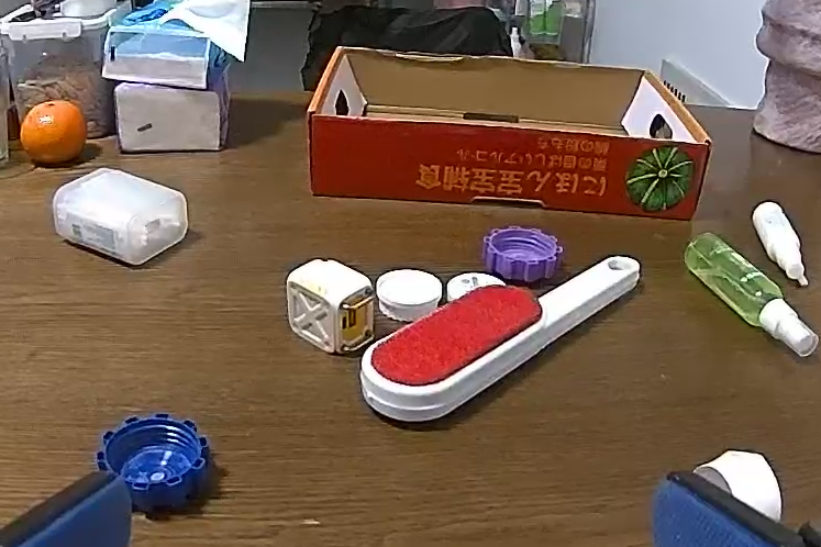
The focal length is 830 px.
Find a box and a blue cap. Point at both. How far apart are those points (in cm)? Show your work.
Box: at (395, 126), depth ~ 63.9 cm
Blue cap: at (156, 454), depth ~ 39.0 cm
Difference across the image ~ 23.7 cm
Depth difference = 63.9 - 39.0 = 24.9 cm
Total distance = sqrt(difference across the image**2 + depth difference**2) = sqrt(23.7**2 + 24.9**2) = 34.4 cm
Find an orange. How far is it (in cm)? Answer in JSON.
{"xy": [53, 136], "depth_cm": 70.0}
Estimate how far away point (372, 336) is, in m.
0.494
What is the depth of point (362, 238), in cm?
61.4
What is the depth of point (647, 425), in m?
0.438
